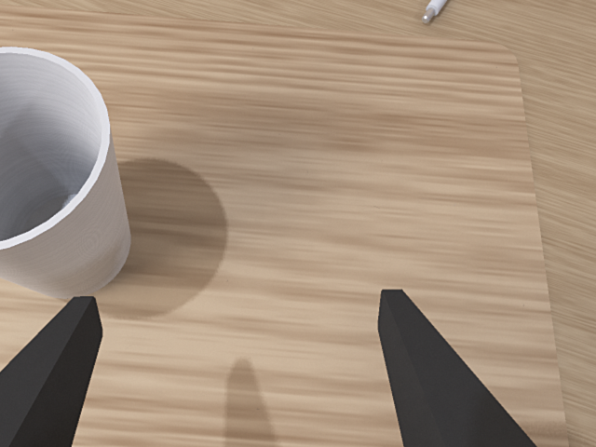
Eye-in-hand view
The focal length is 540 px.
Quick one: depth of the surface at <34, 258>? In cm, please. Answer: ~20.0 cm.
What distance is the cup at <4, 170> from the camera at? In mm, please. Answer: ~260 mm.
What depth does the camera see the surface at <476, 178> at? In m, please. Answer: ~0.328 m.
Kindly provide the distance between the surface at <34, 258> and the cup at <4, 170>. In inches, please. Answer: ~3.4 in.
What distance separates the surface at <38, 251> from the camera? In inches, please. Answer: ~7.7 in.
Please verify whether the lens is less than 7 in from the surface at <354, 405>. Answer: No.
